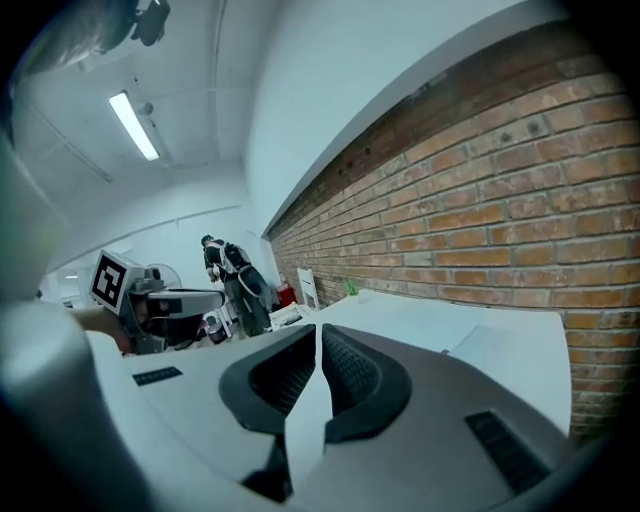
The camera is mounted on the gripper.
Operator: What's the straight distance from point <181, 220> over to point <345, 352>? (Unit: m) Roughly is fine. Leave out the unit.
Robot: 3.2
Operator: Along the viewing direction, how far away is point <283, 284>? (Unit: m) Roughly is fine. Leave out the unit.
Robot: 2.4
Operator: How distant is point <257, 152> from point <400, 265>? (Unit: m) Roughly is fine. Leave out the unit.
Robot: 1.8
